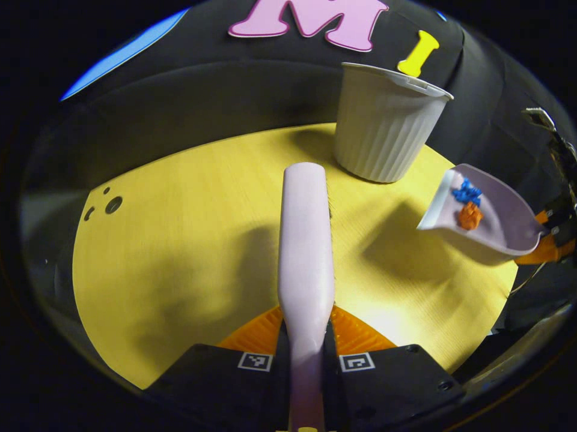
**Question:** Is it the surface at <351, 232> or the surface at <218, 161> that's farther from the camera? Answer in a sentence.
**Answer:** Comparing how far the surface at <351, 232> and the surface at <218, 161> are from the camera, the farther is the surface at <218, 161>.

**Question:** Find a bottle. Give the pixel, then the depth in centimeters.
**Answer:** I can't tell, because I don't see any bottle.

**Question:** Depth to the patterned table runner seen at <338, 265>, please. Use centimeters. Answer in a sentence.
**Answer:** No patterned table runner in view, so I can't say.

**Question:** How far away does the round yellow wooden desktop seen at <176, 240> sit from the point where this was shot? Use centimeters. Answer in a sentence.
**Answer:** The round yellow wooden desktop seen at <176, 240> is at a depth of 23.5 cm.

